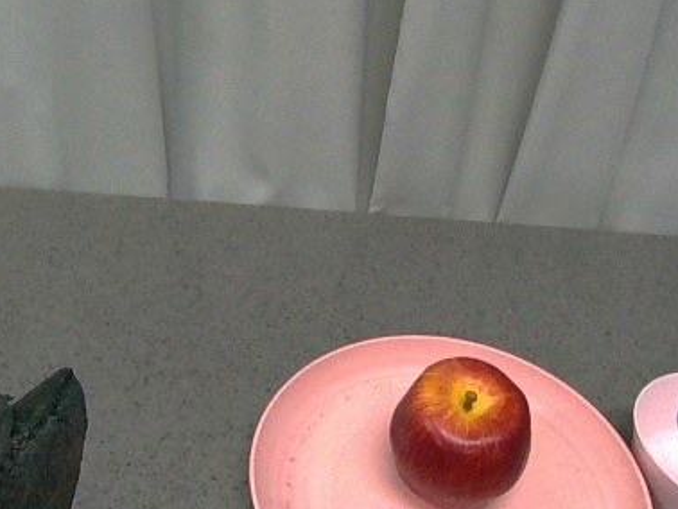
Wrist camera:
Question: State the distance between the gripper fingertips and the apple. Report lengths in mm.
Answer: 297

